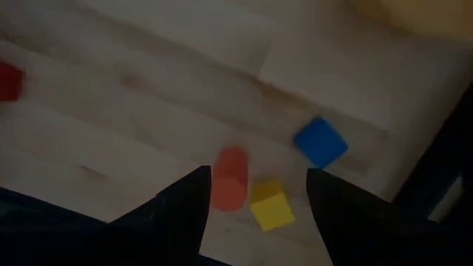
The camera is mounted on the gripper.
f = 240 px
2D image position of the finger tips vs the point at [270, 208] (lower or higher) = higher
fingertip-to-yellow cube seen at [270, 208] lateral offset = 1.6 centimeters right
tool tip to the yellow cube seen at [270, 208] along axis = 7.9 centimeters
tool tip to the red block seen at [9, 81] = 23.9 centimeters
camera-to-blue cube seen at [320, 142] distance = 19.9 centimeters
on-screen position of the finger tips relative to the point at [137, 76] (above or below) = below
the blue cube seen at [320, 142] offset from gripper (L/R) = 5.7 centimeters right
